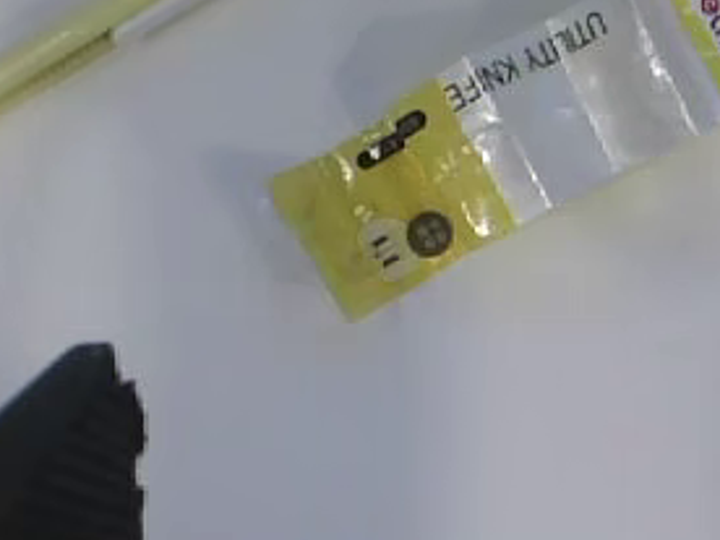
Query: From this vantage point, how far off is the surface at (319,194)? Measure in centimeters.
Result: 30.5 cm
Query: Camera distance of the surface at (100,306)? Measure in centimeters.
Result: 31.9 cm
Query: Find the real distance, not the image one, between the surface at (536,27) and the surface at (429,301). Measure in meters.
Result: 0.071 m
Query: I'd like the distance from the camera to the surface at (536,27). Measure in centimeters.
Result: 28.6 cm
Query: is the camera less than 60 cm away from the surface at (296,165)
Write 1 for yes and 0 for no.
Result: 1
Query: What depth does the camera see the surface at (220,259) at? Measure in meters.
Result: 0.316 m
